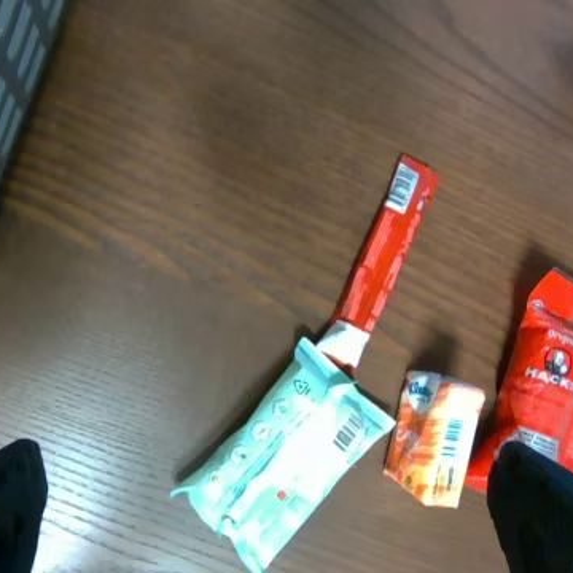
Query: Trimming one side off the image so that the package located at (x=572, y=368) is cut out, which side goes, the right or left?
Result: right
Query: Would the package be right of centre in a horizontally flipped copy of this image?
Result: no
